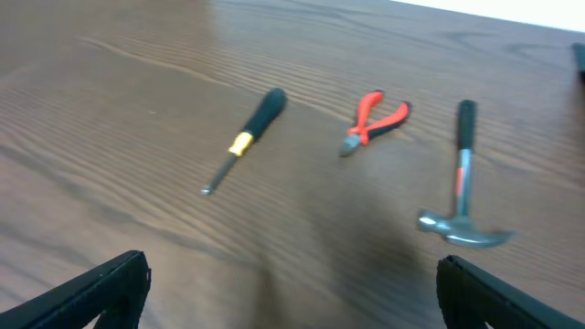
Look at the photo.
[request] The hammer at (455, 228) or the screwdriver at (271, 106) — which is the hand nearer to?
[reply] Nearer: the hammer
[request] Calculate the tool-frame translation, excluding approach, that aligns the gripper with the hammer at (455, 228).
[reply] 12.4 cm right / 7.1 cm down
